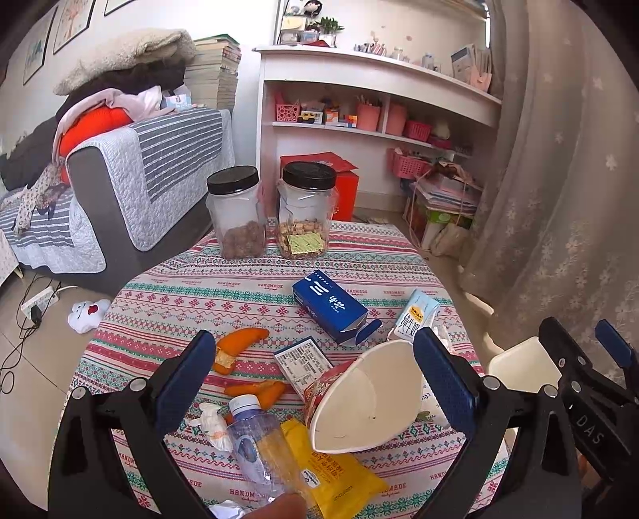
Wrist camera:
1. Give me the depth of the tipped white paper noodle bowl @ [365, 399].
Approx. 10.1 in
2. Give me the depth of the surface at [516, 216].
Approx. 22.5 in
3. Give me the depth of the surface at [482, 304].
Approx. 30.6 in
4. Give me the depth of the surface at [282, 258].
Approx. 18.2 in
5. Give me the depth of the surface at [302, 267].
Approx. 17.3 in
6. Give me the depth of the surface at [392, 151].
Approx. 43.5 in
